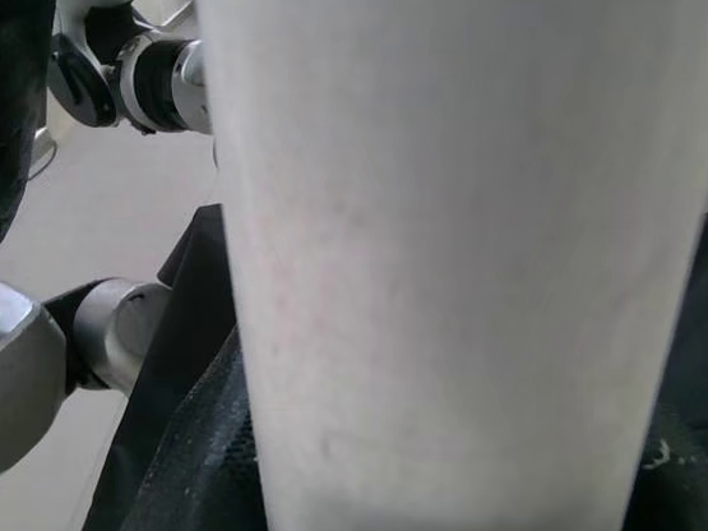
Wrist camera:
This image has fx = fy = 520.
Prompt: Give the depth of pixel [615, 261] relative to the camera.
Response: Estimated at 1.8 inches.

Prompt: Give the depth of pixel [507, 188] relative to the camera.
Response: Estimated at 1.7 inches.

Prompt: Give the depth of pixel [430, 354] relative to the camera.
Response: Estimated at 2.0 inches.

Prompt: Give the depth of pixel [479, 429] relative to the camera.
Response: Estimated at 2.1 inches.

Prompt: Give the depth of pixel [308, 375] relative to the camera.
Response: Estimated at 2.1 inches.

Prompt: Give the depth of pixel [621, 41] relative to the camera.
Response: Estimated at 1.5 inches.

